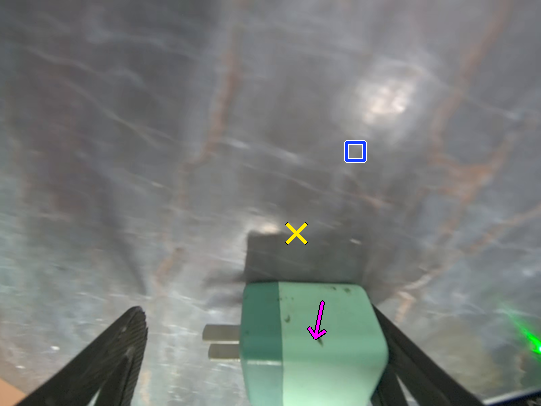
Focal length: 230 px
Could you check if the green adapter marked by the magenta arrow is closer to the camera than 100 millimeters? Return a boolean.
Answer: true
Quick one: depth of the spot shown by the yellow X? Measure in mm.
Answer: The z-distance from the camera to the spot shown by the yellow X is 83 millimeters.
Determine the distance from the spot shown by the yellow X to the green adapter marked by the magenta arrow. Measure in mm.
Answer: The 3D distance between the spot shown by the yellow X and the green adapter marked by the magenta arrow comes to 32 millimeters.
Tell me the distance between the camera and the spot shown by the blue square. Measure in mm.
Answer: From the viewpoint of this photo, the spot shown by the blue square is 67 millimeters away.
